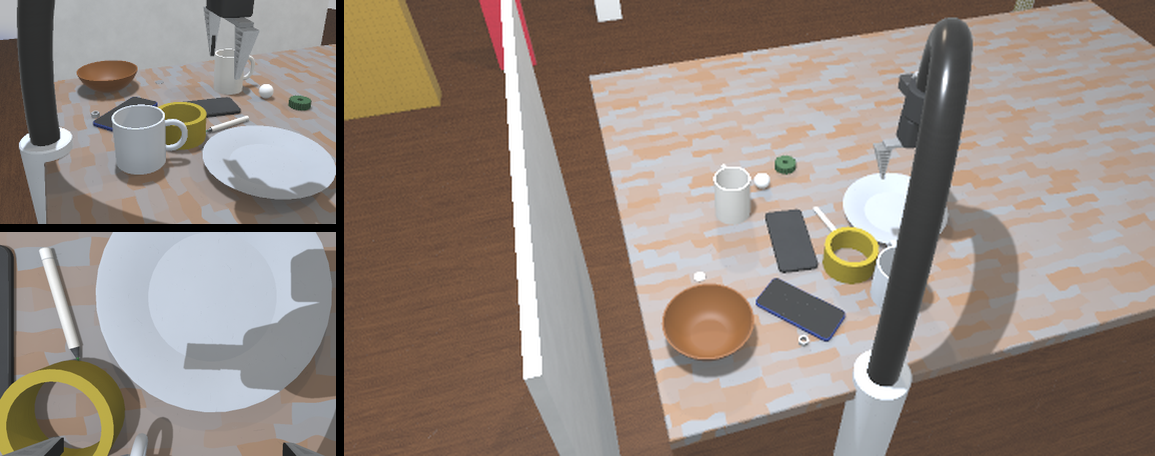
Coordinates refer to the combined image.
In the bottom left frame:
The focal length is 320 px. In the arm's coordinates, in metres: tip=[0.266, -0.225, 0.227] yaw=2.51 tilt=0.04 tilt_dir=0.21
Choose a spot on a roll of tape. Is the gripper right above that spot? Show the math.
Roll of tape: pixel (22, 400)
Spot straight below the gripper: (180, 375)
Error right in the image ≈ -0.133 m
Error up in the image ≈ -0.023 m
Image right, in the arm's axes = (cos(yaw), sin(yaw)) = (cos(2.51), sin(2.51)) = (-0.807, 0.590)
Image up, in the arm's axes = (-sin(yaw), cos(yaw)) = (-0.590, -0.807)
Move = error right × image right + error up × image up = -0.133 × (-0.807, 0.590) + (-0.023) × (-0.590, -0.807) = (0.121, -0.060) m
Goal = tip + move = (0.266, -0.225) + (0.121, -0.060) = (0.387, -0.285) m
Length of the move = √(0.121² + (-0.060)²) = 0.135 m
Lined up (within 0.02 m)? 0.135 ≥ 0.02, so no
